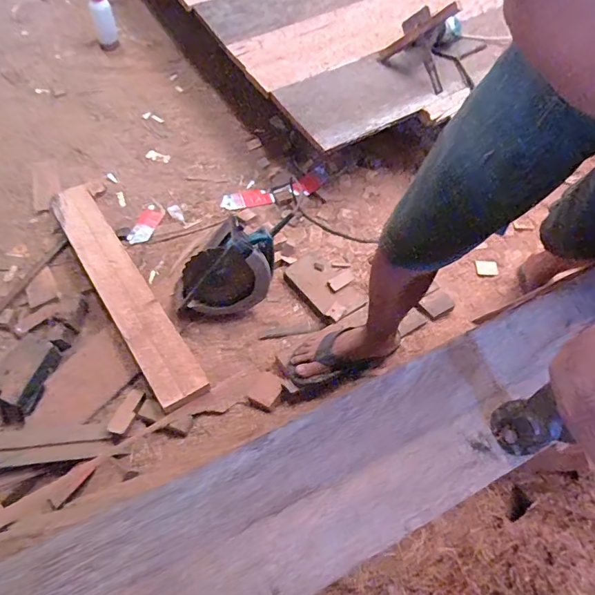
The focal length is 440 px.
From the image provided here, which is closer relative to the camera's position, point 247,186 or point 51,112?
point 247,186

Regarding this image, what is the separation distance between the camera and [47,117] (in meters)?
1.618

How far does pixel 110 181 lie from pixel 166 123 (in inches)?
13.02

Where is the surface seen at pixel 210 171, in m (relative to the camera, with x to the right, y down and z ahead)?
(-0.294, -0.425, 1.466)

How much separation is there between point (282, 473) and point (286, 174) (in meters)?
1.318

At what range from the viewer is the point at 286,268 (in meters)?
1.229

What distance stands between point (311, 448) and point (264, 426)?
76.2 cm

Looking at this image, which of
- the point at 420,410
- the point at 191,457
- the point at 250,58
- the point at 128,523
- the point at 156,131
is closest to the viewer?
the point at 128,523

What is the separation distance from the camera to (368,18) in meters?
1.533

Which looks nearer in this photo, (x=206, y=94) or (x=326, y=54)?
(x=326, y=54)

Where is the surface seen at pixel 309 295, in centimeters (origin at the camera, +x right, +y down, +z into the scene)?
(3.2, -0.6, 116.7)

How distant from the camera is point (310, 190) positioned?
141.4 centimetres

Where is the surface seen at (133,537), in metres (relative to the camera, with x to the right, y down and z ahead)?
(-0.077, 0.113, 0.205)

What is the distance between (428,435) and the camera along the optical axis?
24.0 cm

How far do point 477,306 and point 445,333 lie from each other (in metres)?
0.274

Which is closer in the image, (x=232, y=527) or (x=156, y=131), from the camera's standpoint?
(x=232, y=527)

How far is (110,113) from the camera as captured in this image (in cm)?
164.9

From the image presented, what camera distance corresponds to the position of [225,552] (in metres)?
0.207

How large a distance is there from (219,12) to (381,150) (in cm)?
74.9

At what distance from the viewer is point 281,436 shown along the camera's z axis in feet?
0.759

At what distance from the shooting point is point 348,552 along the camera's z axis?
8.38 inches

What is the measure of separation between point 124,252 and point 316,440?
1.172 metres

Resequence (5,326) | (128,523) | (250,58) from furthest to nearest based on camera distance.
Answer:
(250,58)
(5,326)
(128,523)
